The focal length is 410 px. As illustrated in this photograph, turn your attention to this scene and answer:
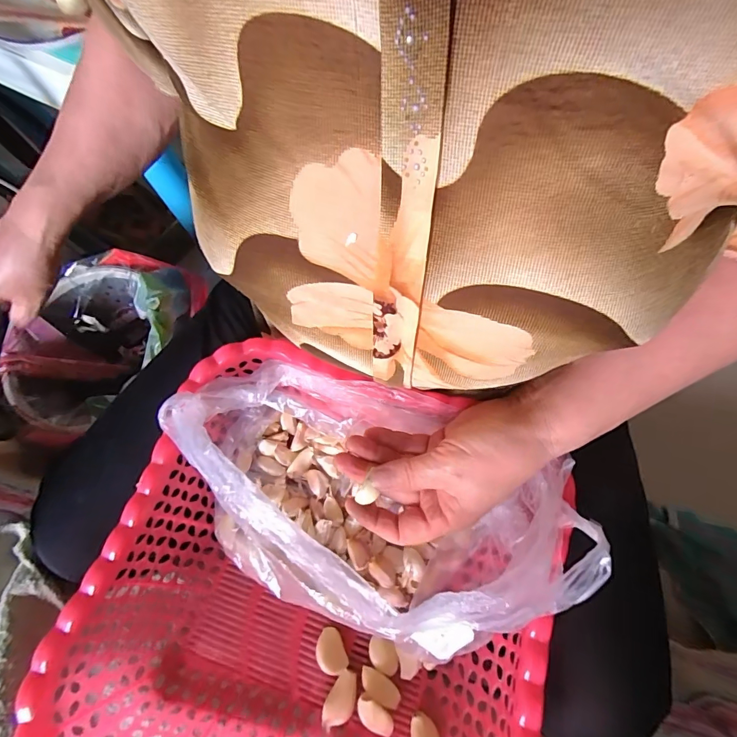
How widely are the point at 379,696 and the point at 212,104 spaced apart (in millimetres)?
398

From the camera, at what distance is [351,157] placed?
17.7 centimetres

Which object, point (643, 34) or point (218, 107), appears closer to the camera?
point (643, 34)

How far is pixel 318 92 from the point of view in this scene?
163mm

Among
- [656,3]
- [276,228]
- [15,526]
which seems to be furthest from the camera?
[15,526]

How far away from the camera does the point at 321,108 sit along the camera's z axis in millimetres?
167

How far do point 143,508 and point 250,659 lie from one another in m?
0.15

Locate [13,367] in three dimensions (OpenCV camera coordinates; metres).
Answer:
(-0.541, -0.005, 0.631)

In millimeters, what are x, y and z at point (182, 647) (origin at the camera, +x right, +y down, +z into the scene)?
(-150, 224, 347)

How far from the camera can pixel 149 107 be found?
1.131 ft

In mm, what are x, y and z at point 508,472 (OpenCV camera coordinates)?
(87, 62, 255)

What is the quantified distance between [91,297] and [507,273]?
72.7cm

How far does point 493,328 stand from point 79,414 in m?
0.57

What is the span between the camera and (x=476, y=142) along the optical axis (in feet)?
0.51

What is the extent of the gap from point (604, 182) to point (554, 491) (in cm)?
20.2

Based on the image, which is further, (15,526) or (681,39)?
(15,526)

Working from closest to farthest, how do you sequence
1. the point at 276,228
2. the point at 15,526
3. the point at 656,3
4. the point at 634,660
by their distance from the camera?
the point at 656,3
the point at 276,228
the point at 634,660
the point at 15,526

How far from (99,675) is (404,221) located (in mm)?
372

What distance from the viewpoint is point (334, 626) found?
0.34 meters

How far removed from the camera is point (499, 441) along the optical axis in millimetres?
255

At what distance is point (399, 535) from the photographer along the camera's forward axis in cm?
28.8

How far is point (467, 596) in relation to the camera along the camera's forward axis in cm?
23.0

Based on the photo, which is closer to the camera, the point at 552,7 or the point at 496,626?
the point at 552,7
